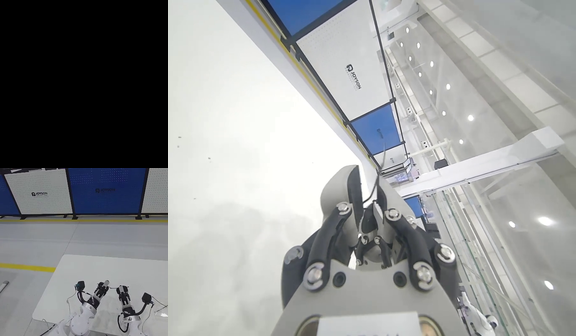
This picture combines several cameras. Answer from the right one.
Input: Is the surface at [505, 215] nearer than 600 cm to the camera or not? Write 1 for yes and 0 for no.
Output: 1
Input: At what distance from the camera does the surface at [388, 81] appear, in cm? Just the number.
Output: 213.0
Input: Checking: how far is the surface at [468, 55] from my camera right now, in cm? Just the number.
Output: 343.1
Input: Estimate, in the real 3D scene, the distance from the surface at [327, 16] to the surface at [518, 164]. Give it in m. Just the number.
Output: 3.909
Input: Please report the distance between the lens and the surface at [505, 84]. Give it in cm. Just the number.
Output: 273.4
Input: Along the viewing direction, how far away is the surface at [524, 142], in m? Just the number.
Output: 2.563
